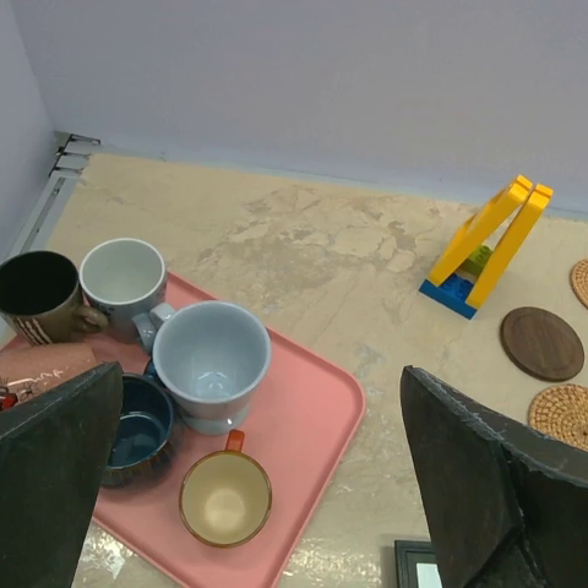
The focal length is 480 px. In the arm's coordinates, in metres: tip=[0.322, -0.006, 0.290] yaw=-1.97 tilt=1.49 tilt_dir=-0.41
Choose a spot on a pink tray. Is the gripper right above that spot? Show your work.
Pink tray: pixel (299, 428)
Where the gripper would land: (241, 530)
Offset right in the image ≈ 0.048 m
Offset up in the image ≈ 0.095 m
Image right, in the arm's axes = (cos(yaw), sin(yaw)) = (cos(-1.97), sin(-1.97)) = (-0.389, -0.921)
Image up, in the arm's axes = (-sin(yaw), cos(yaw)) = (0.921, -0.389)
Move = offset right × image right + offset up × image up = 0.048 × (-0.389, -0.921) + 0.095 × (0.921, -0.389) = (0.069, -0.081) m
New position = tip + move = (0.322, -0.006) + (0.069, -0.081) = (0.391, -0.087) m
Distance to move = √(0.069² + (-0.081)²) = 0.106 m
Lined up (within 0.02 m)? 0.106 ≥ 0.02, so no
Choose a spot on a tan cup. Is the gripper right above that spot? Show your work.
Tan cup: pixel (226, 489)
Where the gripper would land: (241, 530)
Offset right in the image ≈ -0.013 m
Offset up in the image ≈ 0.030 m
Image right, in the arm's axes = (cos(yaw), sin(yaw)) = (cos(-1.97), sin(-1.97)) = (-0.389, -0.921)
Image up, in the arm's axes = (-sin(yaw), cos(yaw)) = (0.921, -0.389)
Move = offset right × image right + offset up × image up = -0.013 × (-0.389, -0.921) + 0.030 × (0.921, -0.389) = (0.033, 0.000) m
New position = tip + move = (0.322, -0.006) + (0.033, 0.000) = (0.355, -0.006) m
Distance to move = √(0.033² + 0.000²) = 0.033 m
Lined up (within 0.02 m)? 0.033 ≥ 0.02, so no
